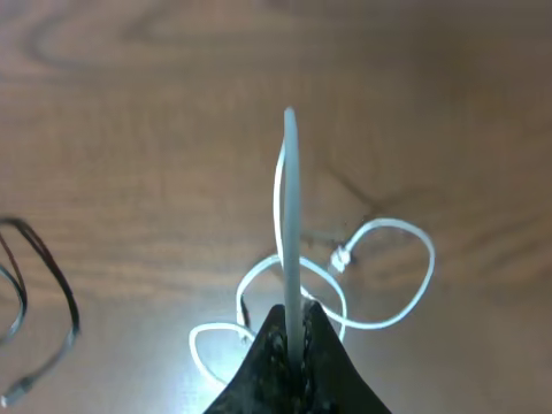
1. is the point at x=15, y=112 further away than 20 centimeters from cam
yes
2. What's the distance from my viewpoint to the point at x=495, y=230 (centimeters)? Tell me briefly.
Seen from the camera, the point at x=495, y=230 lies at a depth of 30.1 centimeters.
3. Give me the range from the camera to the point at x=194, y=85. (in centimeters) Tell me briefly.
The point at x=194, y=85 is at a depth of 33.8 centimeters.
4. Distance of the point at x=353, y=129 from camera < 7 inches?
no
